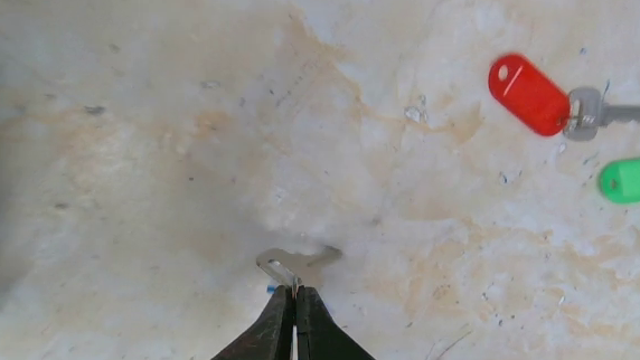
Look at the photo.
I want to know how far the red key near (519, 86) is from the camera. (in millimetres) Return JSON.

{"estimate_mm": 198}

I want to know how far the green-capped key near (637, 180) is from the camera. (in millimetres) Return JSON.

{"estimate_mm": 224}

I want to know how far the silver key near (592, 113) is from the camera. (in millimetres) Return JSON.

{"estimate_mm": 212}

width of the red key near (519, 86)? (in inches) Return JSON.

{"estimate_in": 0.9}

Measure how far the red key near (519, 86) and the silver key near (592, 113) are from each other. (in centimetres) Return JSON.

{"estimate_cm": 4.6}

